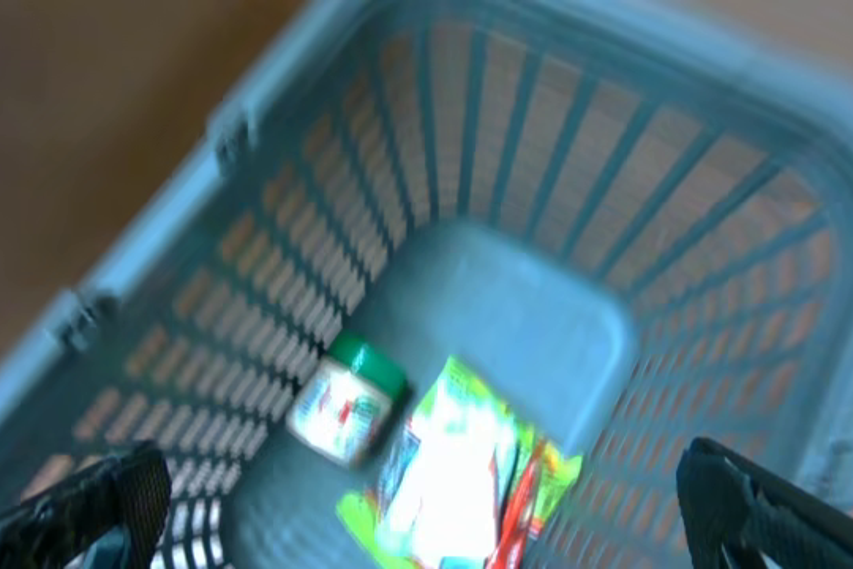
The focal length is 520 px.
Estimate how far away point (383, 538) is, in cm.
42.6
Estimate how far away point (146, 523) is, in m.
0.087
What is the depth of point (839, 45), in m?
0.376
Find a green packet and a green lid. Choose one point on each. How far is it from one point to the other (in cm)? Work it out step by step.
Green packet: pixel (447, 413), depth ≈ 45.2 cm
Green lid: pixel (353, 353), depth ≈ 45.6 cm
Difference across the image ≈ 9.9 cm
Depth difference = 45.6 − 45.2 = 0.4 cm
Straight-line distance = √(difference across the image² + depth difference²) = √(9.9² + 0.4²) = 9.9 cm
